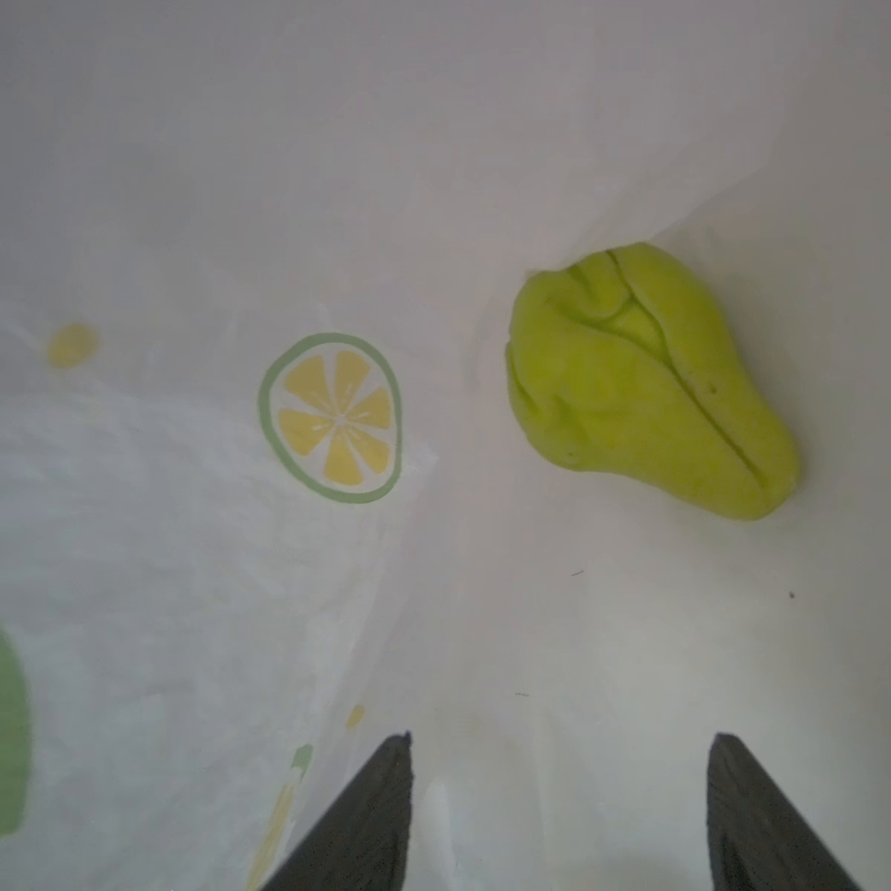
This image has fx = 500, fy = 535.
the green fruit at (642, 377) distance from fingertips = 7.6 centimetres
